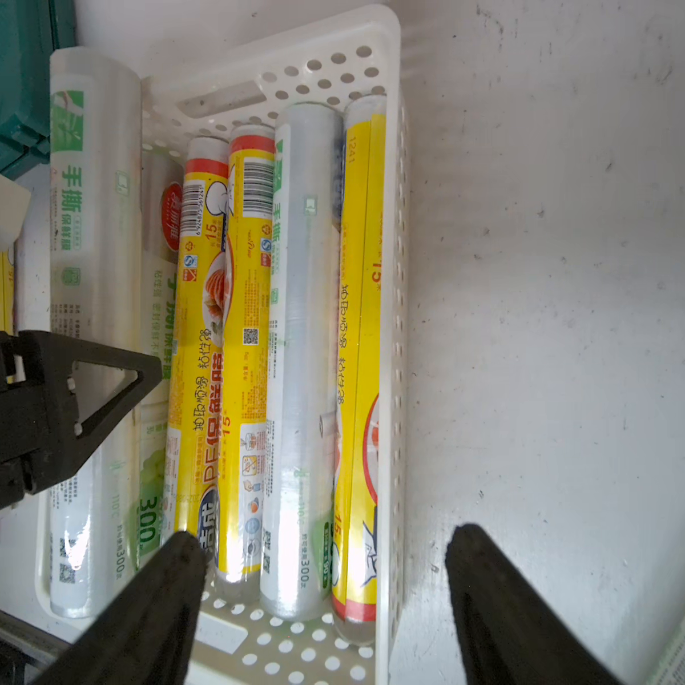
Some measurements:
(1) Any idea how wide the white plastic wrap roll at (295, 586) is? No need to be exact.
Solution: Roughly 4 centimeters.
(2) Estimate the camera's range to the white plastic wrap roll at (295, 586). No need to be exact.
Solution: It's roughly 24 centimeters from the lens.
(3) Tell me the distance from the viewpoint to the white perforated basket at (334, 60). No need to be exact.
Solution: Looks like 22 centimeters.
